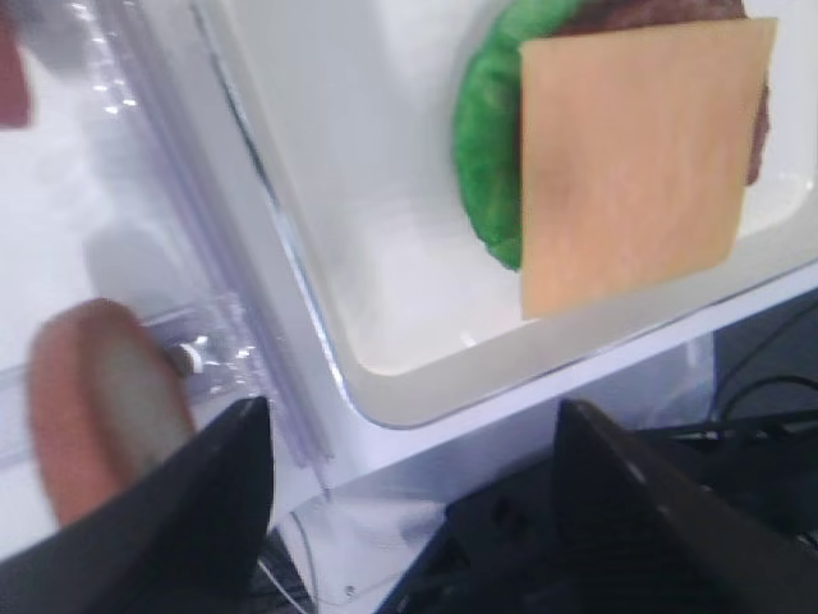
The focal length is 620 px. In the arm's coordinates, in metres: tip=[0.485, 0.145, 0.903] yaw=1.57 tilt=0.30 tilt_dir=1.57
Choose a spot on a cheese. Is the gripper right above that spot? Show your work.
Cheese: at (640, 115)
Spot straight below the gripper: (314, 244)
Gap right in the picture ~ 0.094 m
Gap up in the picture ~ 0.047 m
Picture right, in the arm's axes = (cos(yaw), sin(yaw)) = (cos(1.57), sin(1.57)) = (0.001, 1.000)
Picture up, in the arm's axes = (-sin(yaw), cos(yaw)) = (-1.000, 0.001)
Move = gap right * picture right + gap up * picture up = 0.094 * (0.001, 1.000) + 0.047 * (-1.000, 0.001) = (-0.047, 0.094) m
Goal = tip + move = (0.485, 0.145) + (-0.047, 0.094) = (0.438, 0.239) m
Distance to move = sqrt((-0.047)**2 + 0.094**2) = 0.105 m
Lined up (within 0.02 m)? 0.105 >= 0.02, so no
